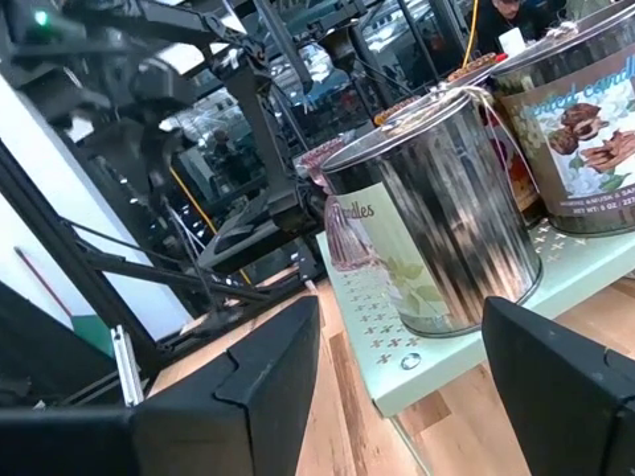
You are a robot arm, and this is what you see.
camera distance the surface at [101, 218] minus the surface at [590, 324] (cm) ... 349.7
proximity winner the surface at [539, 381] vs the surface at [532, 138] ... surface at [539, 381]
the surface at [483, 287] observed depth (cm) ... 18.0
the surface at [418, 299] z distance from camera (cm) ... 19.0
